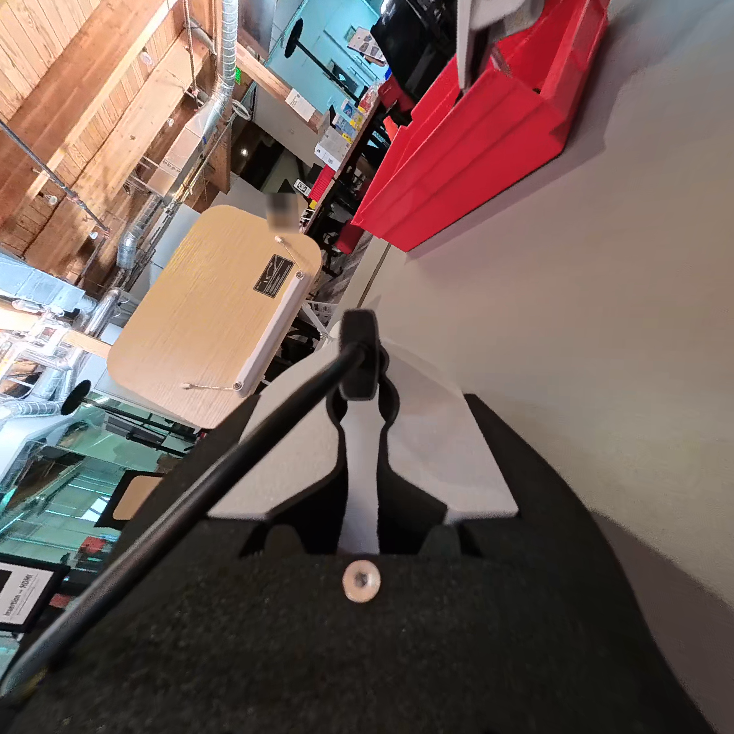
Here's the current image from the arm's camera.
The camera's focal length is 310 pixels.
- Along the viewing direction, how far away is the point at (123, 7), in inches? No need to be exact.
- 125in
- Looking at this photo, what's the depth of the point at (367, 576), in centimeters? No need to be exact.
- 5cm
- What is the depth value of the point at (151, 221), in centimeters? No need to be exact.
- 499cm
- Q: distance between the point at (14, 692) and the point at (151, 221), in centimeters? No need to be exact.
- 648cm
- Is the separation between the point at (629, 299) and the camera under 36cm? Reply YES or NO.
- YES
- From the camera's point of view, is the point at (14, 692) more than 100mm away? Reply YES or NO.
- NO
